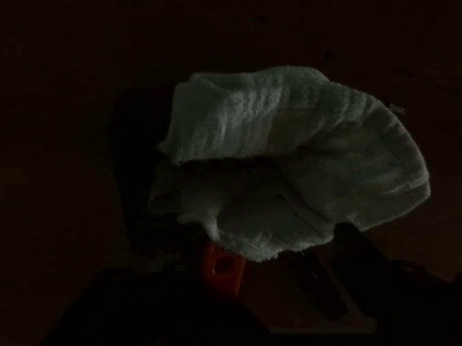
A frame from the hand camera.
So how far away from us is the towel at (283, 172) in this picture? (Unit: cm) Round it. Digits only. 24
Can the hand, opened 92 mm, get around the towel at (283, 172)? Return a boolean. false
